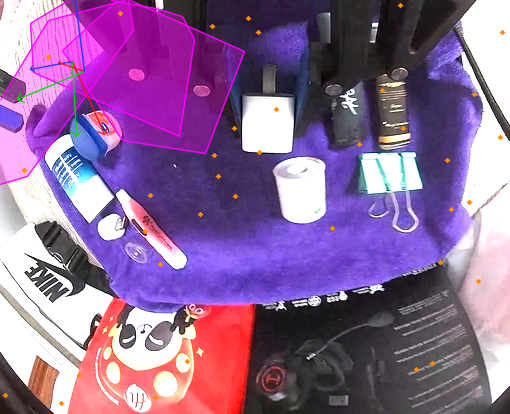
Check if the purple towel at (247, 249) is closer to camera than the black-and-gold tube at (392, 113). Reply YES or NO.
NO
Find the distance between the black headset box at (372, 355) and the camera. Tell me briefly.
Approximately 13.0cm.
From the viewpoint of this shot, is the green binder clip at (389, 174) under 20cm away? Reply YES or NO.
YES
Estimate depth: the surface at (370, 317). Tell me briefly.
Roughly 15.9cm.
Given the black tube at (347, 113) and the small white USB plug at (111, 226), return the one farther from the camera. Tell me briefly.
The small white USB plug, I'd say.
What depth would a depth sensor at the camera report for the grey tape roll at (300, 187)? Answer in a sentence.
It's 11.7cm away.
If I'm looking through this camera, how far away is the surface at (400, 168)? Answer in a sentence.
That's 11.7cm.
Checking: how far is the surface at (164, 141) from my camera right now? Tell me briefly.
13.9cm.
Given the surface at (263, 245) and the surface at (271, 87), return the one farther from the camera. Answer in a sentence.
The surface at (263, 245) is deeper.
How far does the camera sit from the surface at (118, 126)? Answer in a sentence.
I'd estimate 13.2cm.
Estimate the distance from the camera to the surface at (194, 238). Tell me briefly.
Close to 18.5cm.
